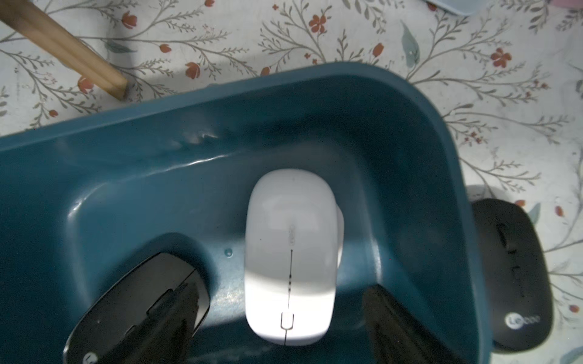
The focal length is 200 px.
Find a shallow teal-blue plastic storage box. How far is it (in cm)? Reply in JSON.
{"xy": [122, 185], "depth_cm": 14.7}
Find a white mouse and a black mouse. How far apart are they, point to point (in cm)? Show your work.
White mouse: pixel (294, 233), depth ~ 11.8 cm
Black mouse: pixel (519, 293), depth ~ 12.5 cm
Offset in the image plane ~ 14.3 cm
Depth offset = 12.5 - 11.8 = 0.7 cm
Total distance = sqrt(offset in the image plane**2 + depth offset**2) = sqrt(14.3**2 + 0.7**2) = 14.3 cm
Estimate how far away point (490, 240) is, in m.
0.132
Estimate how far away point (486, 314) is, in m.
0.087
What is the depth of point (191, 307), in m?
0.090
